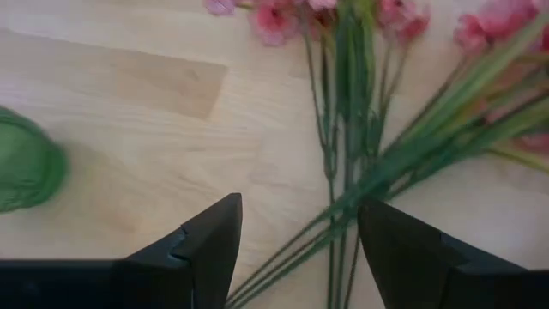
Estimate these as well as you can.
The green vase is how far from the camera in metres? Leave out the unit.
0.192

You're trying to reach the green vase. Move left or right?
left

